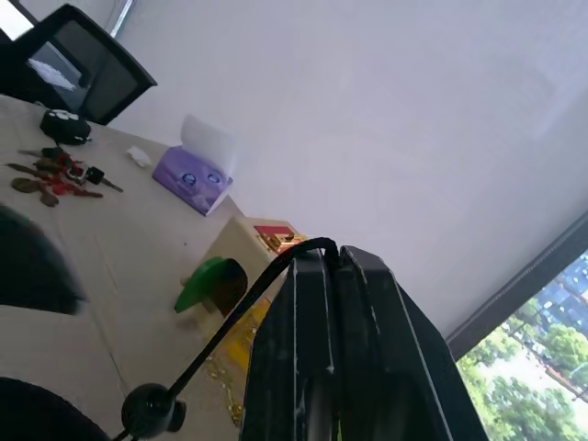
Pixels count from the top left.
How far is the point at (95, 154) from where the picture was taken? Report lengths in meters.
About 0.563 m.
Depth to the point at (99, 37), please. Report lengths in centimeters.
The camera is 94.1 cm from the point at (99, 37).
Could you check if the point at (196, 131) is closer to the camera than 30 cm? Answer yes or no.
no
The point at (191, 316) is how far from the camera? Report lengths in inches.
I'd say 15.5 in.
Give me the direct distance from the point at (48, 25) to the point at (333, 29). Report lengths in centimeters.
roughly 77.7 cm
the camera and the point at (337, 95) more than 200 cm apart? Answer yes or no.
no
